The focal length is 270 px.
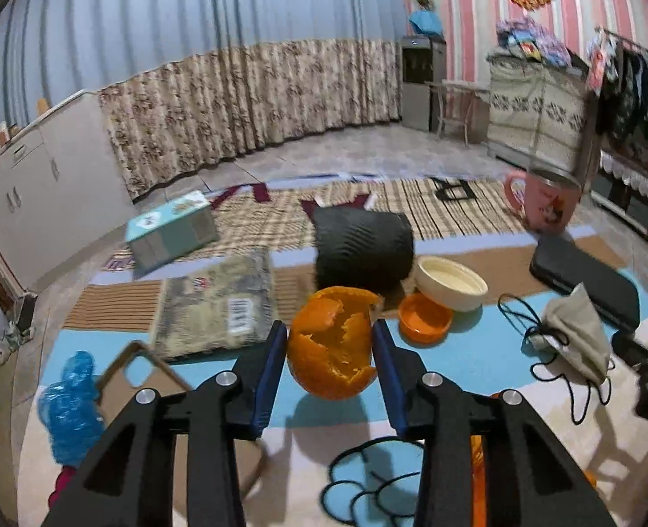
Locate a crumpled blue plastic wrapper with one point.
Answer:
(68, 404)

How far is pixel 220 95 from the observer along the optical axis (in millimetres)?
1730

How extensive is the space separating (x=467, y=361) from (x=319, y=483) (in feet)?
0.413

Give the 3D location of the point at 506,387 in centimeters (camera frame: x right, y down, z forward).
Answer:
(12.3, 8.5, 14.3)

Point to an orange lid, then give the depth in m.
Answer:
(424, 322), 0.190 m

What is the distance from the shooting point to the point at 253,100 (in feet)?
6.300

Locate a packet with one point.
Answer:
(217,306)

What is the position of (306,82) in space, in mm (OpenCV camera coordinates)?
(-160, -1615, 2071)

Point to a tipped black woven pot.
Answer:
(364, 249)

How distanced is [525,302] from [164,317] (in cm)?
32.0

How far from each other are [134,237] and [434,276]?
0.306 meters

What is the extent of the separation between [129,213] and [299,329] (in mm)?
1748

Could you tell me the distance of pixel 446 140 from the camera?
2176mm

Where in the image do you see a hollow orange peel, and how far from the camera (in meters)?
[333,351], 0.107 meters

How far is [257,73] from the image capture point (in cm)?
179.6

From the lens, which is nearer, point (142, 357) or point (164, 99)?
point (142, 357)

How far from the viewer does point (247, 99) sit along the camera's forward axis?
1.886 meters

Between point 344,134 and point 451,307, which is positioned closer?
point 451,307

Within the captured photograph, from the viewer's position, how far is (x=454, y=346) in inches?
6.95

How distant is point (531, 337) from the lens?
15.6 cm

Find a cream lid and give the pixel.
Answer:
[451, 284]

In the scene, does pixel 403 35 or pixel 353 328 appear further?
pixel 403 35

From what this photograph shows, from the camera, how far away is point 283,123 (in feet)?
7.194
